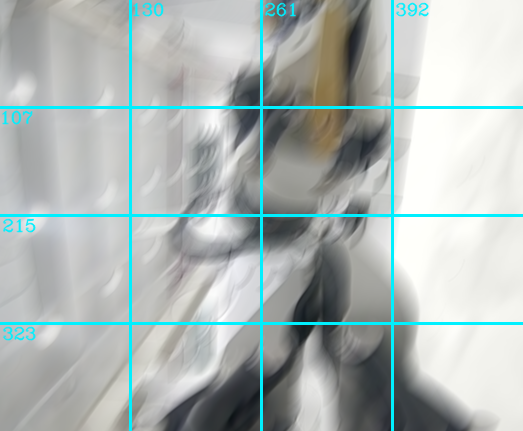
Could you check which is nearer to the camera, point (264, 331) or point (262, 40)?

point (264, 331)

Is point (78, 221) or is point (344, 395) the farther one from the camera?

point (78, 221)

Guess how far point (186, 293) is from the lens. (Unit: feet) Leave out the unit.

24.0

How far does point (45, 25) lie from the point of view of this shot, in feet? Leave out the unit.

15.7

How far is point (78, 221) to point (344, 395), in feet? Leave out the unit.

19.2

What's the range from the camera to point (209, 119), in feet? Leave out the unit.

24.0

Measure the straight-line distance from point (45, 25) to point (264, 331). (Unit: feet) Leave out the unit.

19.4

